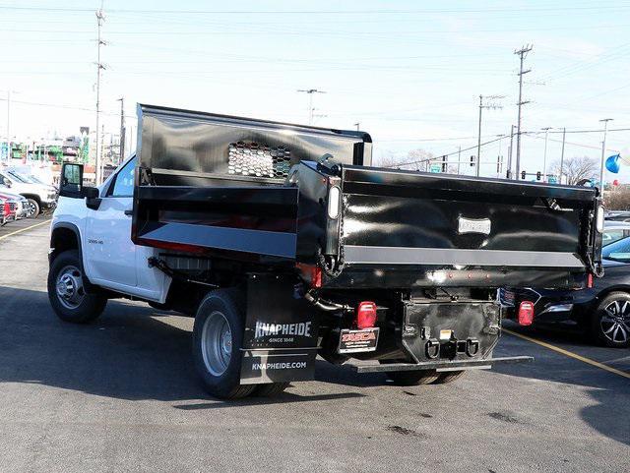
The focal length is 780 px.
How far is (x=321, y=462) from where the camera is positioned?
16.8 feet

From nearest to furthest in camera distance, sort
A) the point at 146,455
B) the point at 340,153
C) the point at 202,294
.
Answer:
the point at 146,455, the point at 202,294, the point at 340,153

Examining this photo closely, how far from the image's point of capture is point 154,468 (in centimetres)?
486

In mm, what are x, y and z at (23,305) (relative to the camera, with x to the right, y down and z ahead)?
(-4183, 988, 11203)

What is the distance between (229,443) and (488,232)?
2669 mm

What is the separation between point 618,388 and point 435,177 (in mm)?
3420

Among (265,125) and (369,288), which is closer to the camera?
(369,288)

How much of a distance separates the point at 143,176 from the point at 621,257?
273 inches

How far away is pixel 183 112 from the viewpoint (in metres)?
8.55

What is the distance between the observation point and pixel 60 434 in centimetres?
548

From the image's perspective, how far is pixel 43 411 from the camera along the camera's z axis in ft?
19.8

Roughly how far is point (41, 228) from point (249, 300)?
24912mm

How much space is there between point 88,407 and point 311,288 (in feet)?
6.82

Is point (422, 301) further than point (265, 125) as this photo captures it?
No

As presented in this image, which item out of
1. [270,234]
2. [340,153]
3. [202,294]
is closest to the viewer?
[270,234]

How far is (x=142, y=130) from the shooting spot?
315 inches

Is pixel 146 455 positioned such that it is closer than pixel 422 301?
Yes

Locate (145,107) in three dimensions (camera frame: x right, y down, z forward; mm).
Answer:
(-1773, -1347, 8164)

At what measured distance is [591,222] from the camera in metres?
6.88

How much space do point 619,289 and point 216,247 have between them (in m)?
6.00

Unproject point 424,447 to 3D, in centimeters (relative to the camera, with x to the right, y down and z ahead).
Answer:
(78, 151, 557)

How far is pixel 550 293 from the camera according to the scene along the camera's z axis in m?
10.1

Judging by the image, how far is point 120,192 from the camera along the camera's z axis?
29.2ft
